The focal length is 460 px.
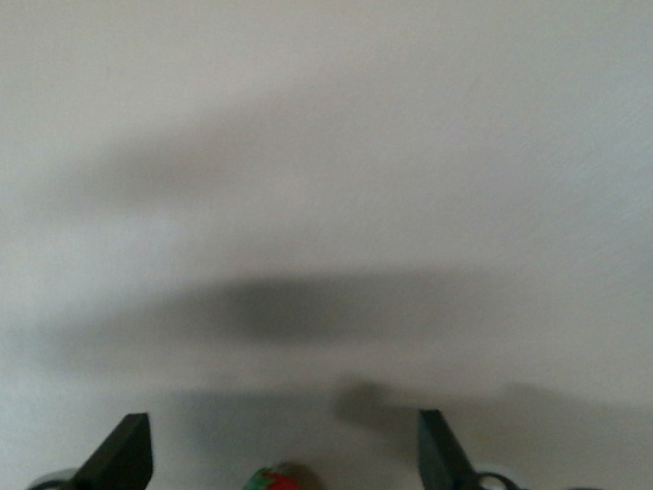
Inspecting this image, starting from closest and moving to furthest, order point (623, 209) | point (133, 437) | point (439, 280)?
point (133, 437)
point (623, 209)
point (439, 280)

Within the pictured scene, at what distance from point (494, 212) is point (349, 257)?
62 millimetres

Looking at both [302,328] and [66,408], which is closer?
[302,328]

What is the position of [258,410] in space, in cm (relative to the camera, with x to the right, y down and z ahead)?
(-3.3, 8.1, 22.2)

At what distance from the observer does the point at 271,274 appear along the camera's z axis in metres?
0.22

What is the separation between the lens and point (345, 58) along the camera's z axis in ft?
0.66

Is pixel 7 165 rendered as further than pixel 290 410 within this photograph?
Yes

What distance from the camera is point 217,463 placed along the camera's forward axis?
0.759 ft

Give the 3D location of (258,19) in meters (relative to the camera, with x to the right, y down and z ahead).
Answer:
(-0.032, -0.107, 0.219)

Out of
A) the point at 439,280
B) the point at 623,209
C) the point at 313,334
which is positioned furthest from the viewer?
the point at 313,334

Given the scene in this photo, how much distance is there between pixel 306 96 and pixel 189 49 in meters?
0.07

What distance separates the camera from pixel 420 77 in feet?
0.62

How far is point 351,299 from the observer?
0.20m

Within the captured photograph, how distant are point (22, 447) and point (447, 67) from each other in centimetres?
33.9

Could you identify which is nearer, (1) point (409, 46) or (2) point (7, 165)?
(1) point (409, 46)

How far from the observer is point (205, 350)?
234 mm

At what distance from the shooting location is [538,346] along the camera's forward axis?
0.17 meters

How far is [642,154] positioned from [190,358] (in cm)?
21.6

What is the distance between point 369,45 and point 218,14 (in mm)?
84

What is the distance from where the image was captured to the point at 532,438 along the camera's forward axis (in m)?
0.17

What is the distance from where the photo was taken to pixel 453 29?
18.4 cm

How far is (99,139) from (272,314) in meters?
0.15

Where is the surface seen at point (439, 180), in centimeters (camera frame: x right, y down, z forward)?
(4.5, -2.6, 18.7)
